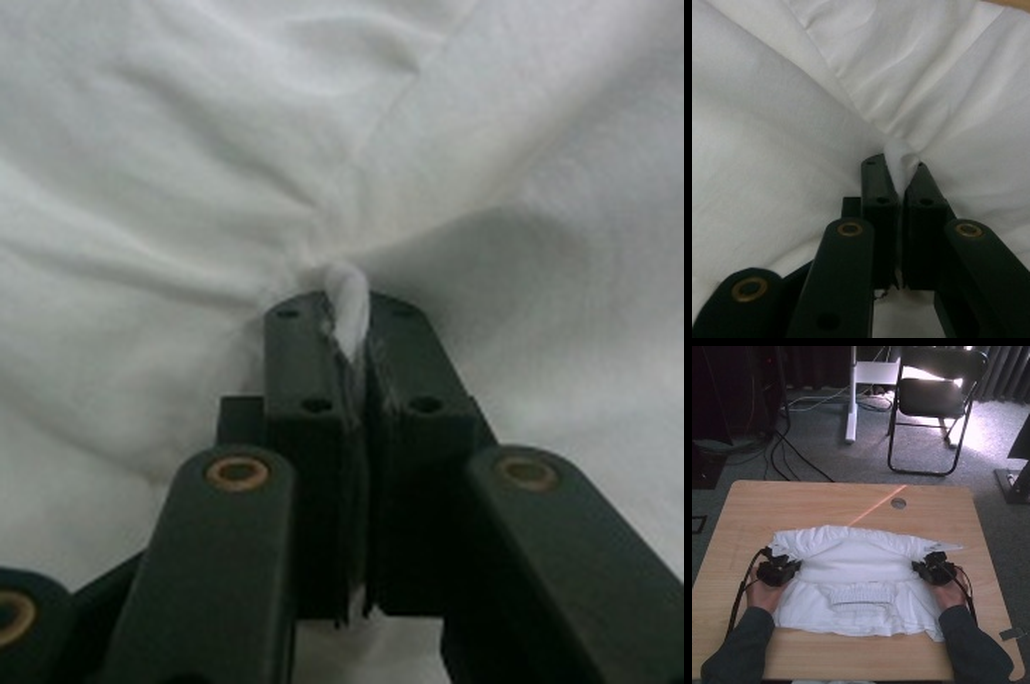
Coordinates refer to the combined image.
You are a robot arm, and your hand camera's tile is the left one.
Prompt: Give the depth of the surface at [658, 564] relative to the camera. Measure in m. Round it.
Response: 0.06 m

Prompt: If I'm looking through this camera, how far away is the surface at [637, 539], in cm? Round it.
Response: 7 cm

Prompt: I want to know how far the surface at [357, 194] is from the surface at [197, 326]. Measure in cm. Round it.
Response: 4 cm

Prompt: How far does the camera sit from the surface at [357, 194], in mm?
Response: 132 mm

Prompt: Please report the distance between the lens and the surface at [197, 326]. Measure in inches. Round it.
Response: 5 in

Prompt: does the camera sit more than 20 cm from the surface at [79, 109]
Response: no

